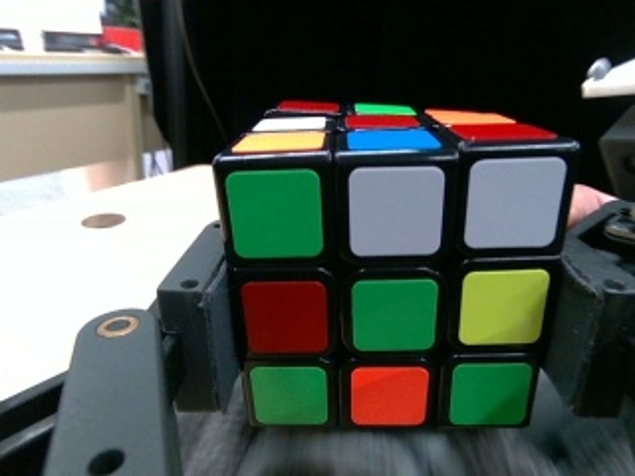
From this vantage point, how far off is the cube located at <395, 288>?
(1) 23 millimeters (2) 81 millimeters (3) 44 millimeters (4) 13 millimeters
2
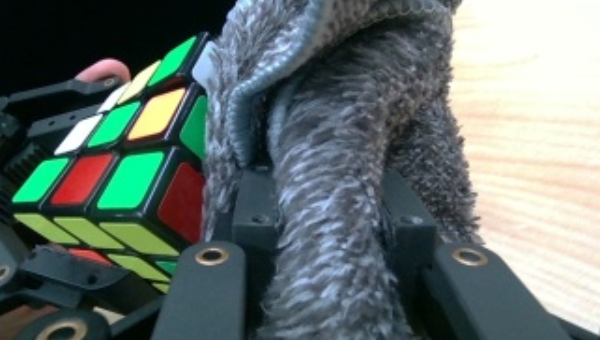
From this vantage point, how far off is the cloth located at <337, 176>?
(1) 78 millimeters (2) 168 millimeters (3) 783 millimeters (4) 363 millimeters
1
